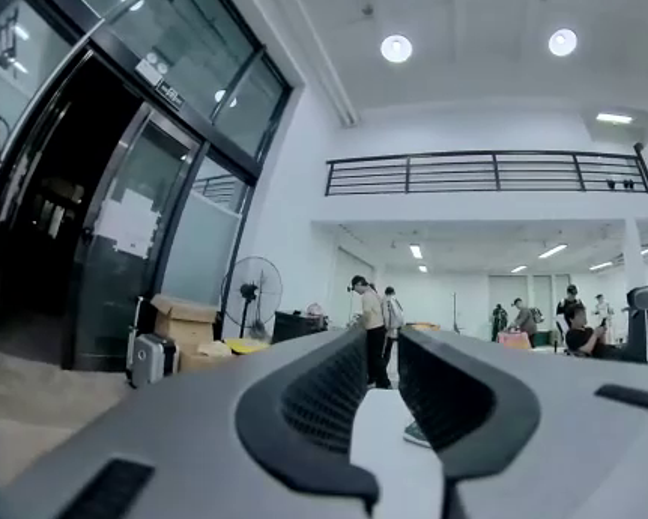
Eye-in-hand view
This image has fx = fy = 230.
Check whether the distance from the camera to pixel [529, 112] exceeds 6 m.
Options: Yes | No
No
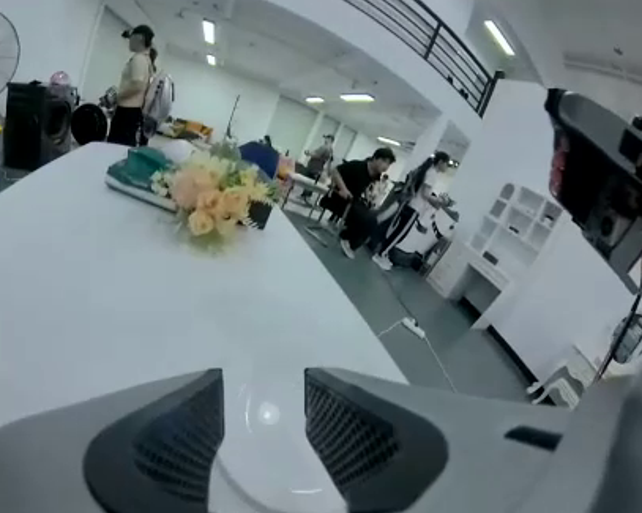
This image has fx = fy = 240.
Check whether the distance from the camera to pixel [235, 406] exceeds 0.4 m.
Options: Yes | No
No
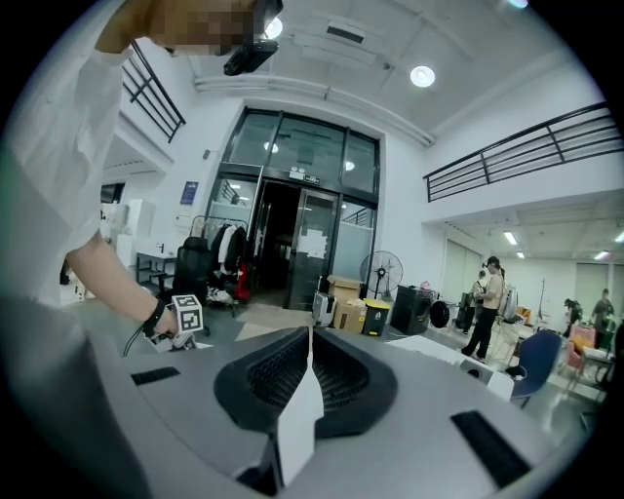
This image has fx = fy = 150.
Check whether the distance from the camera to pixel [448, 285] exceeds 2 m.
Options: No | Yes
Yes
